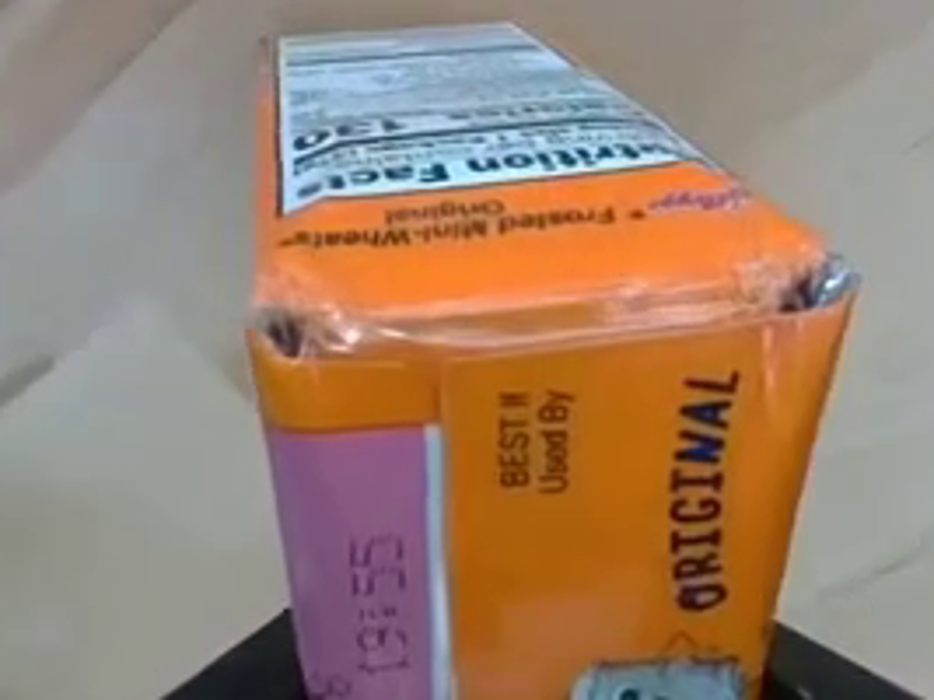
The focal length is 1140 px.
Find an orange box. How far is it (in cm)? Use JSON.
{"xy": [550, 316], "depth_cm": 7.5}
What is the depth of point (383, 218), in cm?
8.6
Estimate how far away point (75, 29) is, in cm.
18.3
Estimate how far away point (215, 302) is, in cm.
20.6
